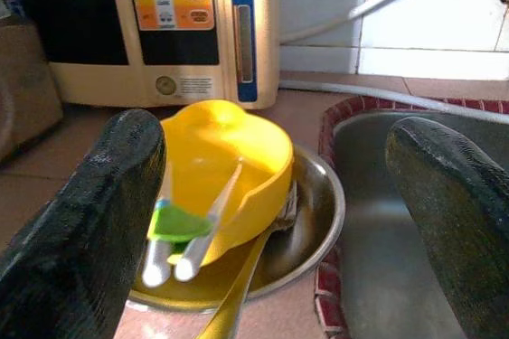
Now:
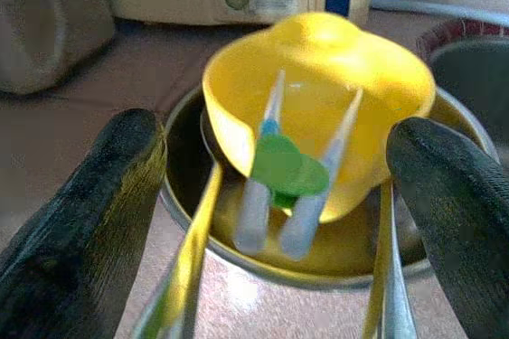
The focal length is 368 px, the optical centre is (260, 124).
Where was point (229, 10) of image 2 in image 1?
[160, 95]
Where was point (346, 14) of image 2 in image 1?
[255, 97]
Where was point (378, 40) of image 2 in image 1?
[262, 119]
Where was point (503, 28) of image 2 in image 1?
[394, 102]
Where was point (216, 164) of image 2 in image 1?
hidden
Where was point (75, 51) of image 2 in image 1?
[23, 133]
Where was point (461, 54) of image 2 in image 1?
[363, 125]
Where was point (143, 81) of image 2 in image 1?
[82, 157]
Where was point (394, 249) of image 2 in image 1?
[248, 279]
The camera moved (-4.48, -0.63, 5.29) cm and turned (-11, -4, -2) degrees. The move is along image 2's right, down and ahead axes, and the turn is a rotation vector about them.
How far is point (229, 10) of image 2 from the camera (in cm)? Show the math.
Same point in image 1: (160, 95)
Lens distortion: small
With the camera's turn undone = (160, 95) rotated by (11, 4, 2) degrees = (187, 20)
Shift in x = 187 − 229 = -42 px
Pixels from centre = 187 − 260 = -73 px
Depth = (focal length × move right − pixels from centre × move ahead) ÷ shift = (368 × (-4.48) − (-73) × 5.29) ÷ (-42) = (-1648.64 − (-386.17)) ÷ (-42) = -1262.47 ÷ (-42) = 30.1 cm
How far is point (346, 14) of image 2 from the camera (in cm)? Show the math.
Same point in image 1: (255, 97)
Lens distortion: small
With the camera's turn undone = (255, 97) rotated by (11, 4, 2) degrees = (283, 24)
Shift in x = 283 − 346 = -63 px
Pixels from centre = 283 − 260 = 23 px
Depth = (focal length × move right − pixels from centre × move ahead) ÷ shift = (368 × (-4.48) − 23 × 5.29) ÷ (-63) = (-1648.64 − 121.67) ÷ (-63) = -1770.31 ÷ (-63) = 28.1 cm
